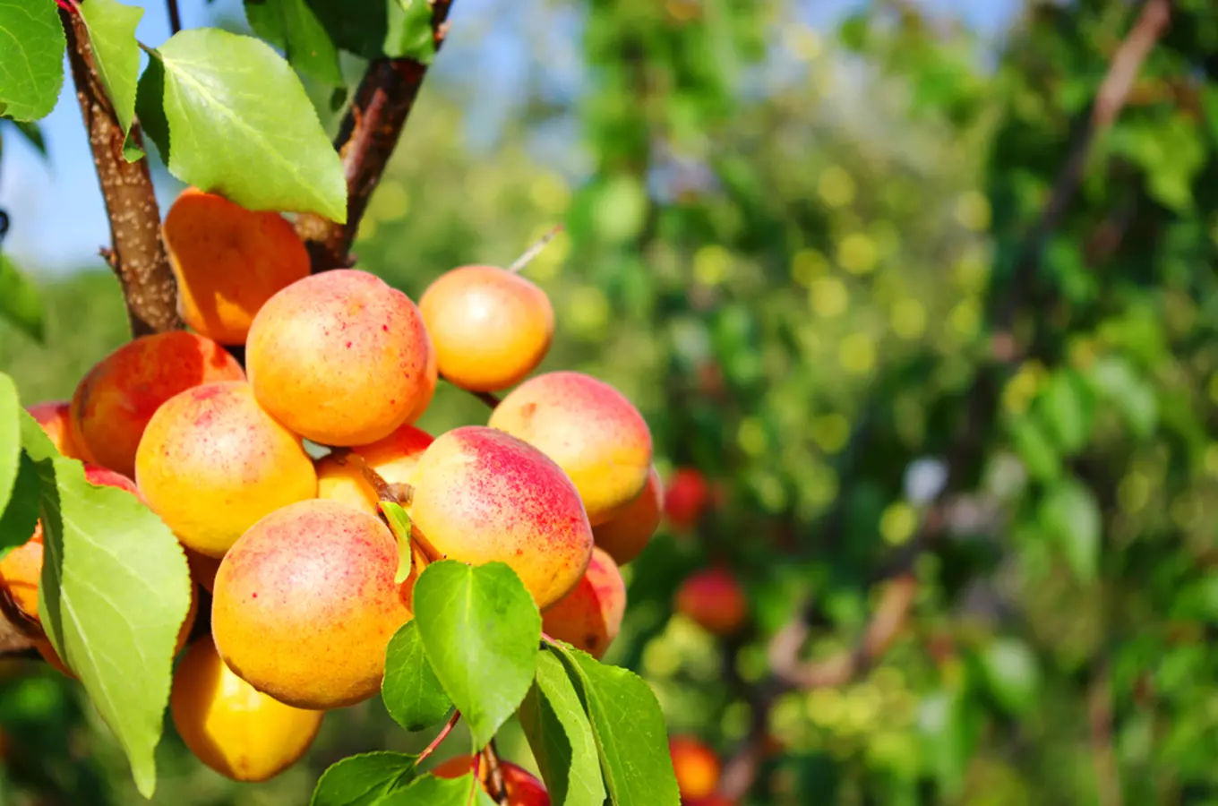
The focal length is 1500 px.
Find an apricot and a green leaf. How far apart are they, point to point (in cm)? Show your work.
Apricot: pixel (310, 604), depth ~ 32.8 cm
Green leaf: pixel (114, 603), depth ~ 30.9 cm
Offset across the image ~ 3.7 cm
Depth offset = 32.8 - 30.9 = 1.9 cm
Distance = sqrt(offset across the image**2 + depth offset**2) = sqrt(3.7**2 + 1.9**2) = 4.2 cm
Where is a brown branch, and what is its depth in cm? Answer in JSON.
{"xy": [124, 196], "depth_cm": 37.7}
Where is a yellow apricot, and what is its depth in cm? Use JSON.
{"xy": [219, 466], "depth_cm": 34.7}
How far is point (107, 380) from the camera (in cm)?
37.0
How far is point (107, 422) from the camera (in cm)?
36.9
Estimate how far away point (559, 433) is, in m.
0.39
